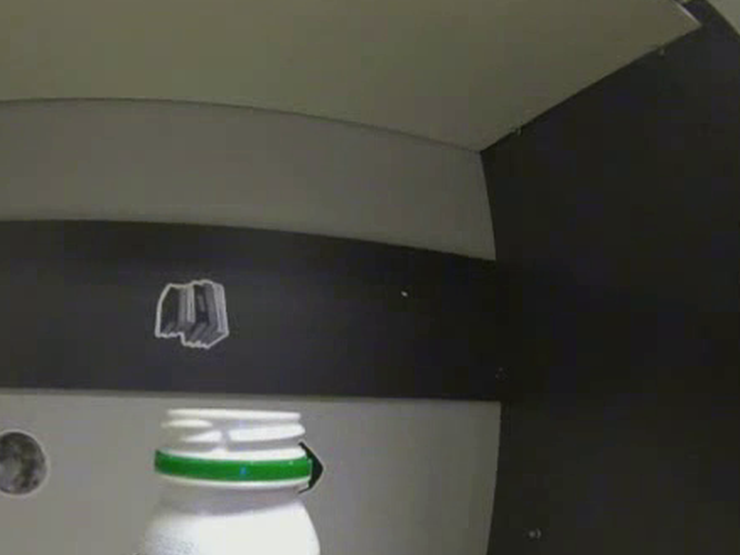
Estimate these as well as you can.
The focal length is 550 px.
What's the camera's distance to the back panel at (x=134, y=306)? A rough figure will do.
Approximately 31 cm.
If you measured straight from the back panel at (x=134, y=306) to pixel (x=103, y=538) with a ruler, what would you get? A rough figure will do.
I'd say 17 cm.
Find the depth of pixel (x=552, y=64). A rough figure will do.
Approximately 33 cm.
camera to pixel (x=359, y=156) distance pls
A rough figure will do.
It's 42 cm away.
